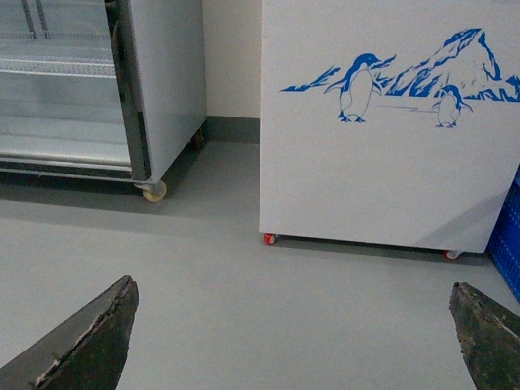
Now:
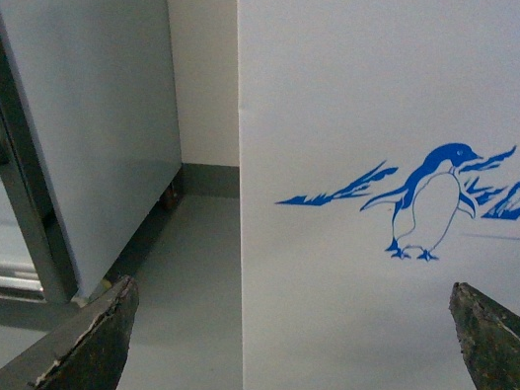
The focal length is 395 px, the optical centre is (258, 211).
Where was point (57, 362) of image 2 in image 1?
on the gripper
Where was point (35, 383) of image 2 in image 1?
on the gripper
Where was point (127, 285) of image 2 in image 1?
on the gripper
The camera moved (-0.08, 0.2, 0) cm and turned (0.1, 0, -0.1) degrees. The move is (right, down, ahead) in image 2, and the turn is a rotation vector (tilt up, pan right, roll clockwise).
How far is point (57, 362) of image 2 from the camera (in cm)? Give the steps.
Same point in image 1: it moves with the camera, so can't triangulate
Estimated depth ≈ 6.8 cm
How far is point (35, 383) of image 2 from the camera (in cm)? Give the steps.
Same point in image 1: it moves with the camera, so can't triangulate
Estimated depth ≈ 6.3 cm
